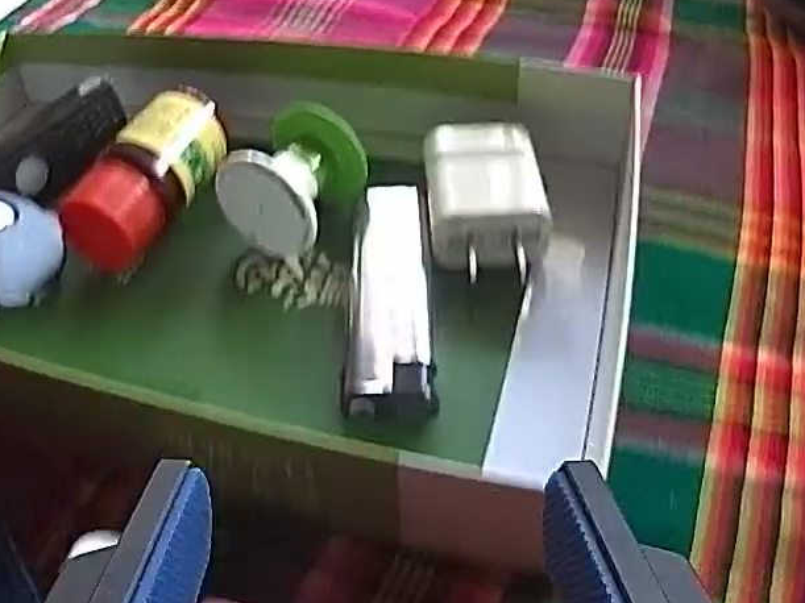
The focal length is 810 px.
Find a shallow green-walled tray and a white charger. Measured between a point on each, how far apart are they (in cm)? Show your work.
Shallow green-walled tray: pixel (507, 494), depth ≈ 14.2 cm
White charger: pixel (488, 198), depth ≈ 21.7 cm
Gap in the image plane ≈ 6.1 cm
Depth gap = 21.7 − 14.2 = 7.5 cm
Straight-line distance = √(gap in the image plane² + depth gap²) = √(6.1² + 7.5²) = 9.7 cm
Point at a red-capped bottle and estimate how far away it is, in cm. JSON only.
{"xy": [145, 178], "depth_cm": 22.6}
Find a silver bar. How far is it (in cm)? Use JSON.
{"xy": [391, 316], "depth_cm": 20.2}
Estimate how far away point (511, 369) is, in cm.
20.1
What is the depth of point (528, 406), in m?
0.193
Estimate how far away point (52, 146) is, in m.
0.253
